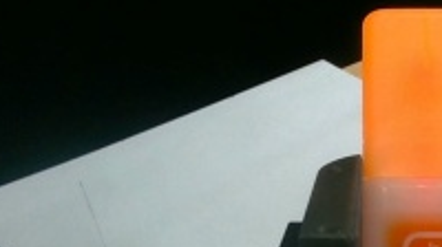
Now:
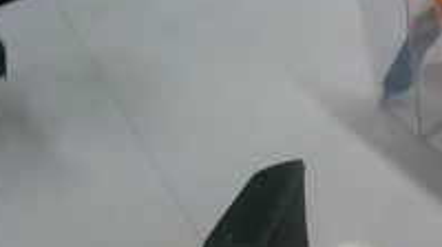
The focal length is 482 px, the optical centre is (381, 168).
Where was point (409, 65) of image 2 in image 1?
out of view
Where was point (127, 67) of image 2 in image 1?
out of view
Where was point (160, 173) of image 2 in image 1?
out of view
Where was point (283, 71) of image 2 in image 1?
out of view
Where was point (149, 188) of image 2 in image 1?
out of view
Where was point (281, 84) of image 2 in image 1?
out of view
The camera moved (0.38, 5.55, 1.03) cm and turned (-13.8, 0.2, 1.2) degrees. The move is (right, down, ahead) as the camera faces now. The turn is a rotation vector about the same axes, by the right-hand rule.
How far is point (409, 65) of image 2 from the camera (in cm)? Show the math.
Same point in image 1: out of view, so can't triangulate
Depth by eye: about 23.1 cm
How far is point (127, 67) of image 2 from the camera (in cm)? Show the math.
Same point in image 1: out of view, so can't triangulate
Depth by eye: about 35.2 cm
